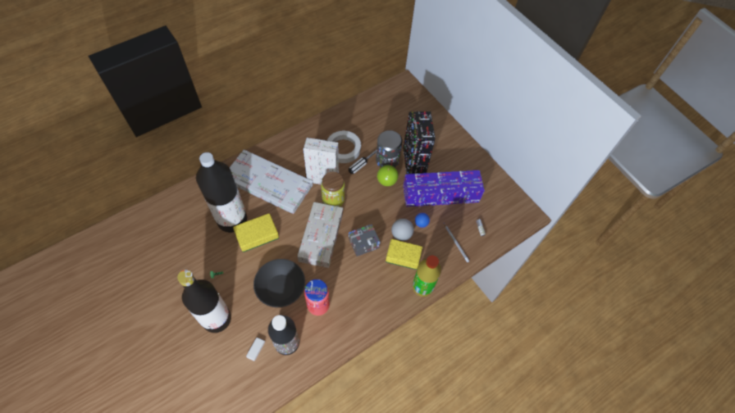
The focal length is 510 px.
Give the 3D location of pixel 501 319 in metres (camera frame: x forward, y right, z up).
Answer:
(2.109, 0.560, -0.474)

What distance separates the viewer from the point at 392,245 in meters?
1.41

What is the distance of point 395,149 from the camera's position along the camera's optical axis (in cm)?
148.0

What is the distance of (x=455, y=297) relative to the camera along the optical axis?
214.8 cm

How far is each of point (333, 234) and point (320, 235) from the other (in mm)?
37

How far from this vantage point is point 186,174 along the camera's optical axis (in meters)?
2.40

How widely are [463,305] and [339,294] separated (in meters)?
0.92

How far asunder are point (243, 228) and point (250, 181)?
161 millimetres

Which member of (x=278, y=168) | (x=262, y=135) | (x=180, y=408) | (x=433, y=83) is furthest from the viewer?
(x=262, y=135)

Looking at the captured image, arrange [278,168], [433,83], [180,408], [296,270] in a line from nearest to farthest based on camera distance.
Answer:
[180,408], [296,270], [278,168], [433,83]

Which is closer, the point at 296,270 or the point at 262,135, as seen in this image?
the point at 296,270

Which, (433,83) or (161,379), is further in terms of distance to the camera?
(433,83)

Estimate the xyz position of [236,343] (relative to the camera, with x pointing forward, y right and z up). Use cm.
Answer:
(129.3, -33.5, -35.2)

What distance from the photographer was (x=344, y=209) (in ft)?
4.91

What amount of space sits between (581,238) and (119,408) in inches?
76.75

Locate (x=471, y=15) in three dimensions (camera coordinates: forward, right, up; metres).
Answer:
(1.361, 0.280, 0.516)

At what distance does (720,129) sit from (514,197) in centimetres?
105.2

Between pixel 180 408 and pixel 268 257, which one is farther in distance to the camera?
pixel 268 257

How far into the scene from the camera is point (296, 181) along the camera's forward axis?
1.51m

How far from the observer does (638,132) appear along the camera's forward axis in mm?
2038

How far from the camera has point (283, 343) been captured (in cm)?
118.3

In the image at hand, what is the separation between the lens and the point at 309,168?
146.9 centimetres

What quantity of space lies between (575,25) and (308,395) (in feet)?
6.44
